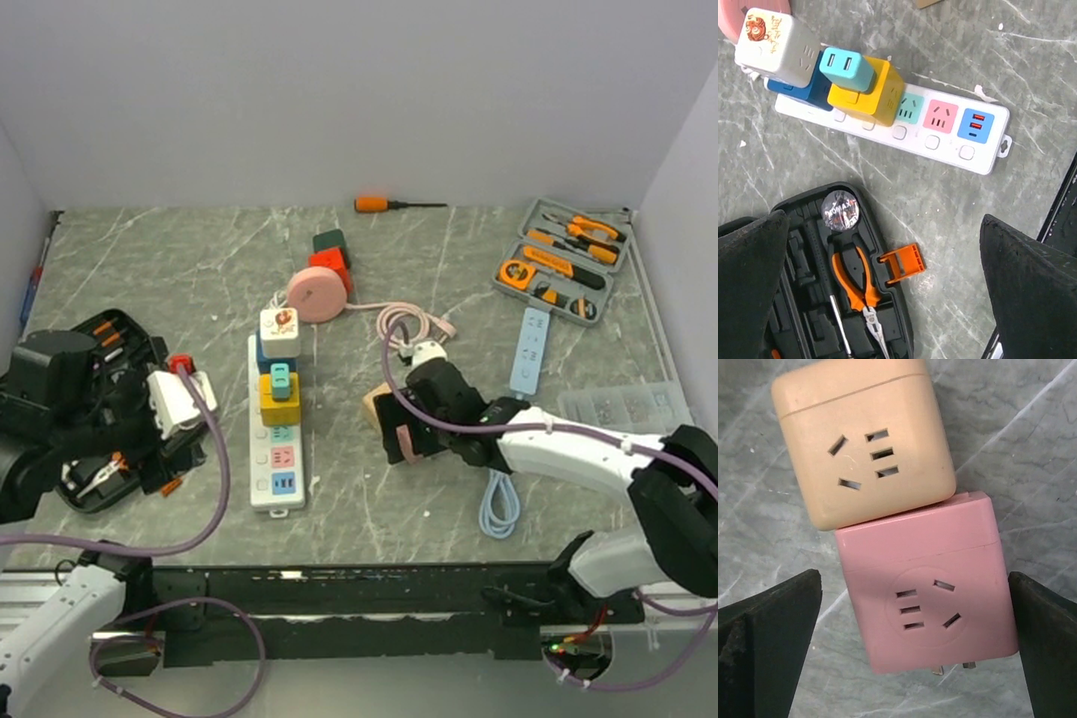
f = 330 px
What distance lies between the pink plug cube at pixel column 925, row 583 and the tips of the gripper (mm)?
From the fingertips, the distance to the pink plug cube at pixel column 925, row 583 comes to 31 mm.
